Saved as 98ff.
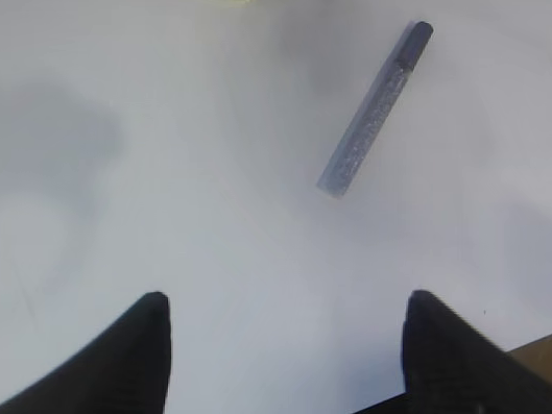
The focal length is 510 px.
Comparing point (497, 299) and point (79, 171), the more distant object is point (497, 299).
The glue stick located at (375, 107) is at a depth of thirty-four centimetres.
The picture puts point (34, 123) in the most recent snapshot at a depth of thirty centimetres.
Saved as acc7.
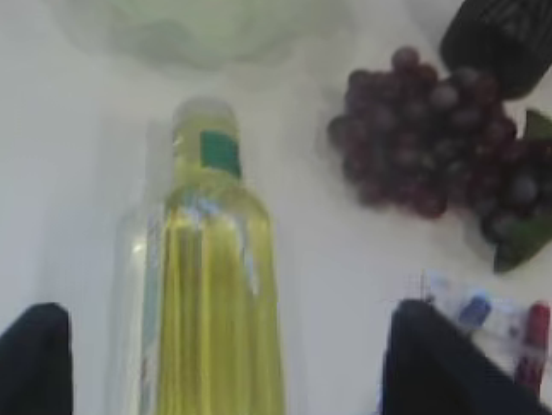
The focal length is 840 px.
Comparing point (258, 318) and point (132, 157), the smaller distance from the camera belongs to point (258, 318).
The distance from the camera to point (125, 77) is fifty-four centimetres.
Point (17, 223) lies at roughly forty-five centimetres from the camera.
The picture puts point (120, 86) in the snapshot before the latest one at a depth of thirty-one centimetres.
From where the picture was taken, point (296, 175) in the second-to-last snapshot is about thirty-three centimetres away.
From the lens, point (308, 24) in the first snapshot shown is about thirty-three centimetres away.
